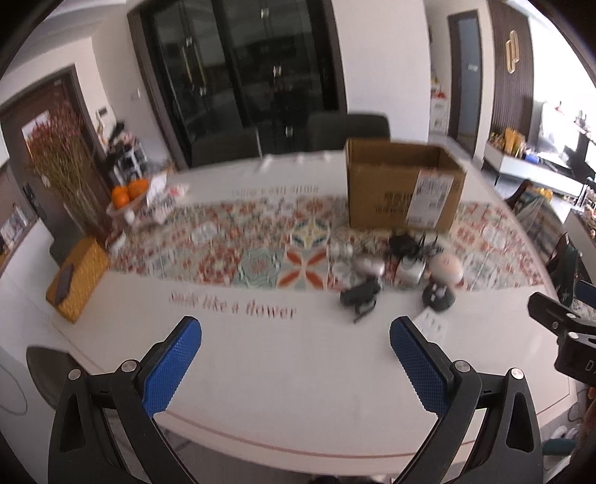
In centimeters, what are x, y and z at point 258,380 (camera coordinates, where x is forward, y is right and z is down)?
(29.8, -5.4, 18.7)

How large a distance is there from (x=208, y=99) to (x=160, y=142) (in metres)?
0.598

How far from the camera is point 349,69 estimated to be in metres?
1.091

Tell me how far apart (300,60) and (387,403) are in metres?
1.795

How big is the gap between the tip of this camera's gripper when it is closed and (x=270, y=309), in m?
0.260

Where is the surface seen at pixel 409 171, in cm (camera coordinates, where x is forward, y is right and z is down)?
(34.4, 19.7, -14.2)

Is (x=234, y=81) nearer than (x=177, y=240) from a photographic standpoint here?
No

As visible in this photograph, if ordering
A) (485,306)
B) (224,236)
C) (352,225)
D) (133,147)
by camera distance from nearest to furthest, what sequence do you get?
(485,306) → (352,225) → (224,236) → (133,147)

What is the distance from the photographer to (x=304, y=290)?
1.299 feet

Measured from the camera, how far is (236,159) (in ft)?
2.956

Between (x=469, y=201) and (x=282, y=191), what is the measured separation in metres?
0.544

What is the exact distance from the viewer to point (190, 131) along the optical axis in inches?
68.14

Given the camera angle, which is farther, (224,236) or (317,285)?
(224,236)

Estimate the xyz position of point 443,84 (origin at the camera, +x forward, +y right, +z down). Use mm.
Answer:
(2309, 2364, -2695)

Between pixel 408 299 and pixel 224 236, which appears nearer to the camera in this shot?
pixel 408 299

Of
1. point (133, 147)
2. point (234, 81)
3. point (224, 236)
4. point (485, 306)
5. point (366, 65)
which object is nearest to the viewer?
point (485, 306)

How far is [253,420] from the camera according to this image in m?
0.254

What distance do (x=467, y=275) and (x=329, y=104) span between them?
148.4 cm

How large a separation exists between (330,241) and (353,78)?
1.330 m

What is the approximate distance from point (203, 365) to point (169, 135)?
2049 mm

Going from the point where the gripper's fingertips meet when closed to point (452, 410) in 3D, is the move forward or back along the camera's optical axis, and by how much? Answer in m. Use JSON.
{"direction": "back", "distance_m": 0.087}

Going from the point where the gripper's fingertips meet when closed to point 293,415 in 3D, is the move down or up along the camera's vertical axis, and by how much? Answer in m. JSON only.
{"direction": "down", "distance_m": 0.186}

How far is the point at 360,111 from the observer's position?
1.304m

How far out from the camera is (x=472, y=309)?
0.991 ft

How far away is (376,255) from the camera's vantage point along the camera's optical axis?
423mm

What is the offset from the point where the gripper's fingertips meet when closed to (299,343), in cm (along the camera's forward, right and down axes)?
(20.1, 0.6, 10.2)

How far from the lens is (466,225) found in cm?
43.5
